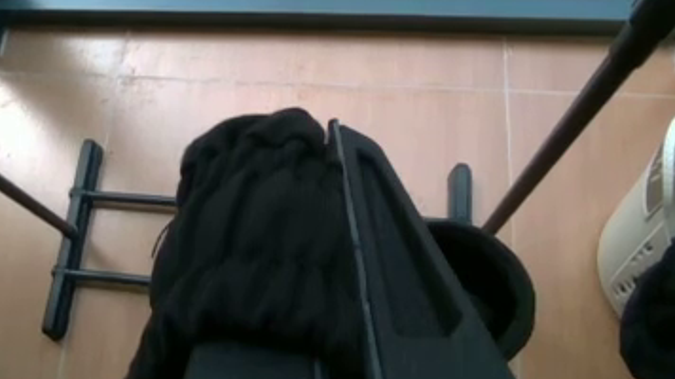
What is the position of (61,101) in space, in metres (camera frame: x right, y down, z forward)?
(-0.610, -0.194, 1.296)

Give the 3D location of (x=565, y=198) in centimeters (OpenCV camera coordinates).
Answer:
(42.6, 1.6, 121.4)

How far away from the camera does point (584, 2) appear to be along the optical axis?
4.276 feet

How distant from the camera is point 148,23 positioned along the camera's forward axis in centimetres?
135.3

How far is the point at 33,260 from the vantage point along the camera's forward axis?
1177mm

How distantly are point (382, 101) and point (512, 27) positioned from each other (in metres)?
0.31

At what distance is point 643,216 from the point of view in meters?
0.91

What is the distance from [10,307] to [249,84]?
662 millimetres

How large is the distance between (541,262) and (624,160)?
0.27 m

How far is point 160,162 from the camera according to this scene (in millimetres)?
1245

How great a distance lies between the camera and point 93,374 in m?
1.11

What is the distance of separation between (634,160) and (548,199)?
7.37 inches

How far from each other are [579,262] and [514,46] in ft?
1.52

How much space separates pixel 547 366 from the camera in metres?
1.11

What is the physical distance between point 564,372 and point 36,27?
4.329 feet

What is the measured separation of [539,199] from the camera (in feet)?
3.98

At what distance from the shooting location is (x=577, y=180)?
1.23 m

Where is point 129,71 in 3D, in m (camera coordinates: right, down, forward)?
(-0.462, -0.263, 1.319)
